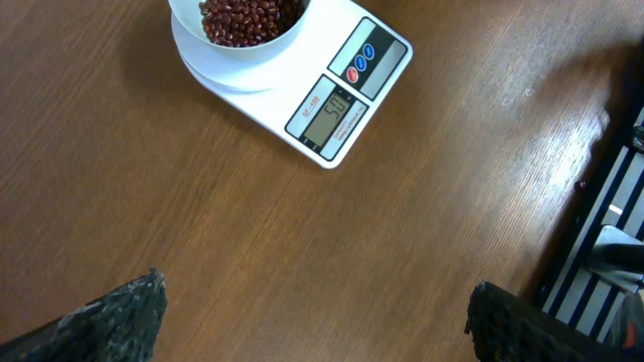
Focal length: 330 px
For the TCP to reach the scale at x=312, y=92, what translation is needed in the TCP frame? Left: 10 millimeters, up: 11 millimeters, forward: 249 millimeters.
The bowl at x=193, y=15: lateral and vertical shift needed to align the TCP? Left: 113 millimeters, up: 78 millimeters.
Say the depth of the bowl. 284 millimeters.
